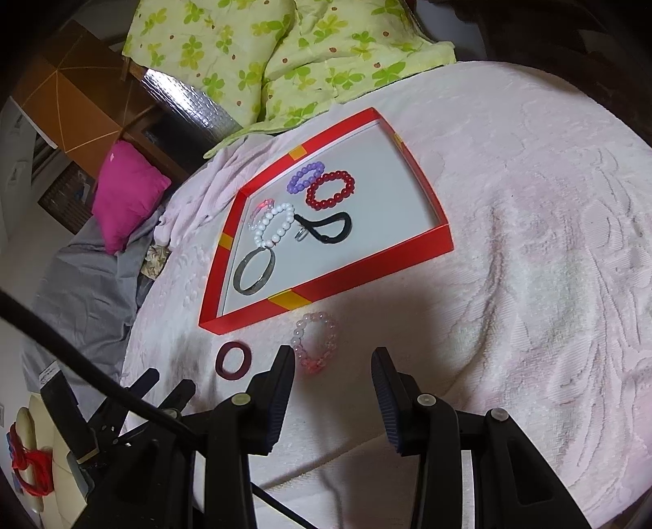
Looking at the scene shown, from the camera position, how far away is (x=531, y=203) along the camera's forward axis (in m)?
0.146

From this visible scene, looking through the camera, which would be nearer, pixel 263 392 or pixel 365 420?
pixel 263 392

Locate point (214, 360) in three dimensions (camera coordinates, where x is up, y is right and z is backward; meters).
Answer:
(-0.086, -0.135, -0.262)

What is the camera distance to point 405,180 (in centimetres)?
22.2

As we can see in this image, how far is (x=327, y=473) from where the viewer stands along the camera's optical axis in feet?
0.429

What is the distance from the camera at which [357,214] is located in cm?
23.4

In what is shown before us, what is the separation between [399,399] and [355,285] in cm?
12.5

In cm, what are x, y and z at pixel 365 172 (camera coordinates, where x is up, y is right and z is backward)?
(12.9, 4.0, -26.0)

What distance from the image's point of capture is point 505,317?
124 millimetres

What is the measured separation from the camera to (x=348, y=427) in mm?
149

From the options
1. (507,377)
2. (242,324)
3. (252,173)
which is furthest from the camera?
(252,173)

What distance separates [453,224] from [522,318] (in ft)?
0.309

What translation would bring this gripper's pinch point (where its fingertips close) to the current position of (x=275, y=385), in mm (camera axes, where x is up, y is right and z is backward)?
(-1, -22, 40)

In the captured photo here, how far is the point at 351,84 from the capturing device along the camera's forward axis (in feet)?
1.669

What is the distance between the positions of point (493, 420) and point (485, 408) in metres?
0.062

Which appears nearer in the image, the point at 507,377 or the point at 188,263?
the point at 507,377

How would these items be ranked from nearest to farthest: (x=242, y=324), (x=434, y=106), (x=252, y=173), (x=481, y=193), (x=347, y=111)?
1. (x=481, y=193)
2. (x=242, y=324)
3. (x=434, y=106)
4. (x=347, y=111)
5. (x=252, y=173)

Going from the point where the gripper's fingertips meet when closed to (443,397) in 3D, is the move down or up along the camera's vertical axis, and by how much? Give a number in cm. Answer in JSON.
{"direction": "down", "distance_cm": 2.7}

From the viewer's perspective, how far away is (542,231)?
0.438 ft

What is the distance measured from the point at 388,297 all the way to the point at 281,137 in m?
0.540

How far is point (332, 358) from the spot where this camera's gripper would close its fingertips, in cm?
5.4

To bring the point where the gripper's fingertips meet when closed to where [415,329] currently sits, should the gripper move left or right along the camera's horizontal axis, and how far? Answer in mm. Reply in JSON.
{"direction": "right", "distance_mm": 55}

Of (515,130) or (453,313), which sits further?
(515,130)

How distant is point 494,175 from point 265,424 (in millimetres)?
250

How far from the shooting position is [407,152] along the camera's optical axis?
207 millimetres

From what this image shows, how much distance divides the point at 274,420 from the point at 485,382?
4.49 inches

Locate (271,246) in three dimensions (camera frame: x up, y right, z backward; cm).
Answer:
(4.8, -6.9, -28.4)
